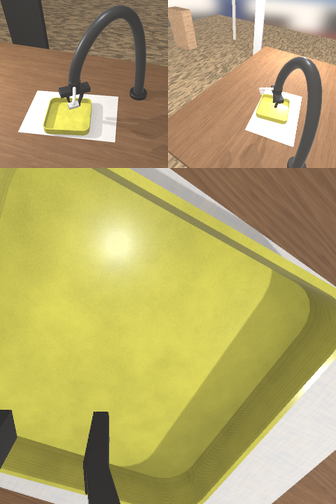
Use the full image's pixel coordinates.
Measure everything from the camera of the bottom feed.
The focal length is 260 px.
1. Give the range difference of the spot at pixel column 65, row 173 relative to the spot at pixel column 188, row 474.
-0.107 meters
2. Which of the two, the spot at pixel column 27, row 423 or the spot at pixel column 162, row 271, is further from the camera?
The spot at pixel column 27, row 423
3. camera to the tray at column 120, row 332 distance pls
0.174 meters
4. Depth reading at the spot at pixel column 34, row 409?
0.187 meters
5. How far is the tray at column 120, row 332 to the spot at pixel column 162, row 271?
0.049 meters
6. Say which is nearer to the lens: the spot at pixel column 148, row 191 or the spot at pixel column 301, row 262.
The spot at pixel column 148, row 191
